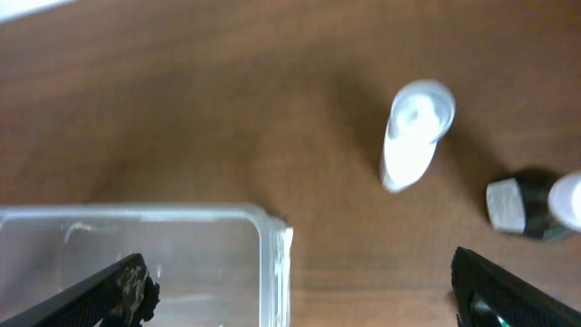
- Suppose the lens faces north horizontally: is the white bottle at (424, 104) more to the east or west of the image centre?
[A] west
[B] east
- [B] east
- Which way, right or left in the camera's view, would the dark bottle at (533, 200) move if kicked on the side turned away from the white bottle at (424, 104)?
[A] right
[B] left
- [B] left
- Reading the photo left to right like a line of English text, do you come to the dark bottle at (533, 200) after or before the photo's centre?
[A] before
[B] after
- [B] after
